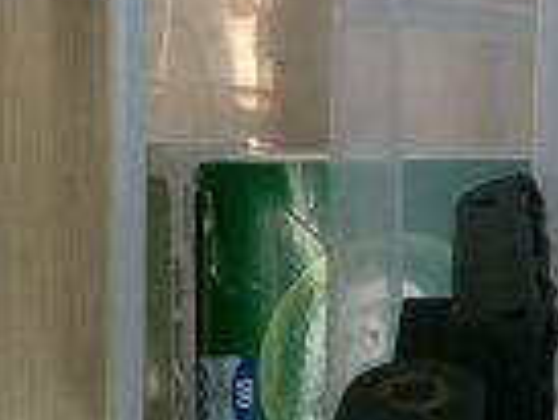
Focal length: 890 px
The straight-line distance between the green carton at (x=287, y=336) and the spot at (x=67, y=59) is 0.103 meters.
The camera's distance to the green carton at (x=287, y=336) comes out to 0.174 meters.
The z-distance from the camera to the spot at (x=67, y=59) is 0.238 meters.
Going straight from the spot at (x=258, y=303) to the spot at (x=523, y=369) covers 0.099 meters.
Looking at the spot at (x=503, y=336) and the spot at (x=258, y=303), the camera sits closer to the spot at (x=503, y=336).
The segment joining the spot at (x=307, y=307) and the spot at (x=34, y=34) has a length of 0.108 meters.
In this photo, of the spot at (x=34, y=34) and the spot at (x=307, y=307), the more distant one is the spot at (x=34, y=34).
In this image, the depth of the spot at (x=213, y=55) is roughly 0.246 meters.
